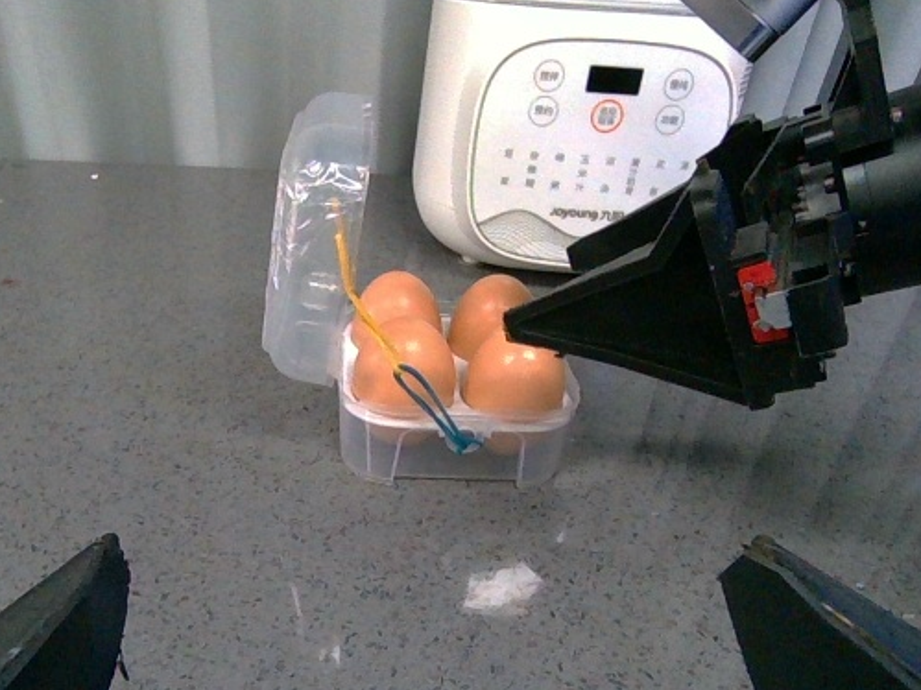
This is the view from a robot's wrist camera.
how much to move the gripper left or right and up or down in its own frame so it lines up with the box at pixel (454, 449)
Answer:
1.2 in to the right, then 3.7 in down.
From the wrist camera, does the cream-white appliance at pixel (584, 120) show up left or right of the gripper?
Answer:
Right.
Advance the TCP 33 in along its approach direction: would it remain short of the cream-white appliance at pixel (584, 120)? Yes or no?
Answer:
No.
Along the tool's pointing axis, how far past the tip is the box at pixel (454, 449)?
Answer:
Approximately 6.8 in.
